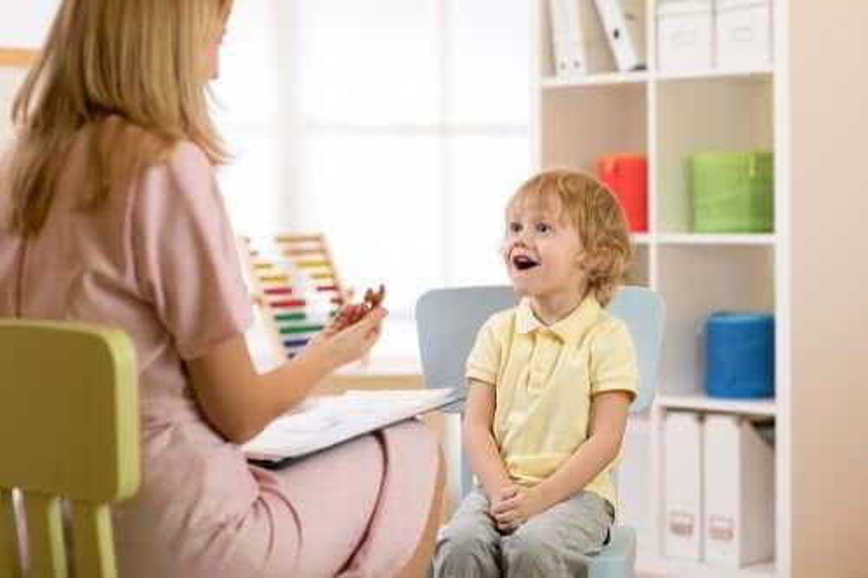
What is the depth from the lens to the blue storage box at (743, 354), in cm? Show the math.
Edges: (739, 310), (739, 399)
True size across the view ≈ 20.7 cm
Size in pixels = 399 - 310 = 89 px
Focal length ≈ 1460 px
Depth = focal length × true size / size in pixels = 1460 × 20.7 / 89 = 339.6 cm
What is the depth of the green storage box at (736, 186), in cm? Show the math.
Edges: (690, 191), (774, 191)
True size across the view ≈ 19.7 cm
Size in pixels = 774 - 690 = 84 px
Depth = focal length × true size / size in pixels = 1460 × 19.7 / 84 = 342.4 cm
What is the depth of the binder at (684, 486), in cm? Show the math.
Edges: (682, 412), (682, 559)
True size across the view ≈ 35.1 cm
Size in pixels = 559 - 412 = 147 px
Depth = focal length × true size / size in pixels = 1460 × 35.1 / 147 = 348.6 cm
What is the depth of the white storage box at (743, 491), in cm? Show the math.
Edges: (736, 417), (735, 567)
True size across the view ≈ 35.0 cm
Size in pixels = √((736 - 735)² + (567 - 417)²) = 150 px
Depth = focal length × true size / size in pixels = 1460 × 35.0 / 150 = 340.7 cm
